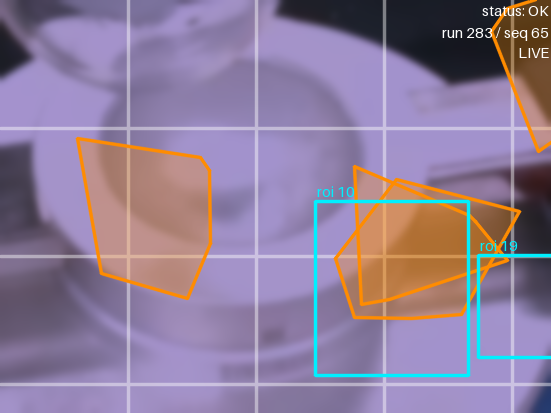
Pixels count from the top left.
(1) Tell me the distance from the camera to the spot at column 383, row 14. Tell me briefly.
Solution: Roughly 42.2 cm.
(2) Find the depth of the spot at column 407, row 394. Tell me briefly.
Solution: About 20.5 cm.
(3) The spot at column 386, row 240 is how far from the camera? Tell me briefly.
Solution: It's roughly 19.7 cm from the lens.
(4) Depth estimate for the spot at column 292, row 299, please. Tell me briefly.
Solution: Depth: 18.7 cm.
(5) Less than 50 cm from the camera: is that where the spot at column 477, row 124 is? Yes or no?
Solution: Yes
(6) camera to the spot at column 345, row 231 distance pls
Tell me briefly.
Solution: Approximately 19.6 cm.
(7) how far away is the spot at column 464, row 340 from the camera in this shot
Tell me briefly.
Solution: It's roughly 21.4 cm from the lens.
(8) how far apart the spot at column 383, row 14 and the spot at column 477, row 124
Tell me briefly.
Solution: Around 21.1 cm.
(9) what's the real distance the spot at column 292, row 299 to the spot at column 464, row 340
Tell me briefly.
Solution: Estimated: 4.5 cm.
